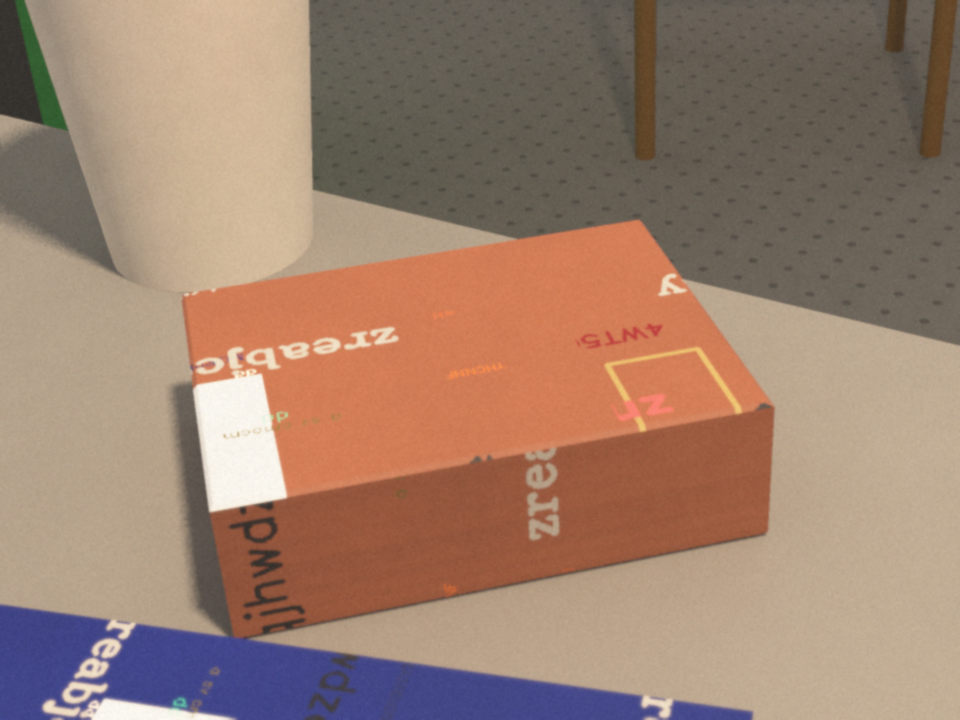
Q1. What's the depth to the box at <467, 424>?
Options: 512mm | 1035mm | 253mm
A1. 253mm

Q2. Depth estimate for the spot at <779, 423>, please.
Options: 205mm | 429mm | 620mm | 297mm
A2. 297mm

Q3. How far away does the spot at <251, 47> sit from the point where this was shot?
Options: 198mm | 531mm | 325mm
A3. 325mm

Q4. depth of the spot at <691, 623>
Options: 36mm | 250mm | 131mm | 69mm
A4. 250mm

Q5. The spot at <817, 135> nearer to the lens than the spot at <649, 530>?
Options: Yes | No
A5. No

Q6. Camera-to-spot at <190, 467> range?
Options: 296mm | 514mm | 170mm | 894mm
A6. 296mm

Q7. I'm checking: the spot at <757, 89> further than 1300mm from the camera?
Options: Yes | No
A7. Yes

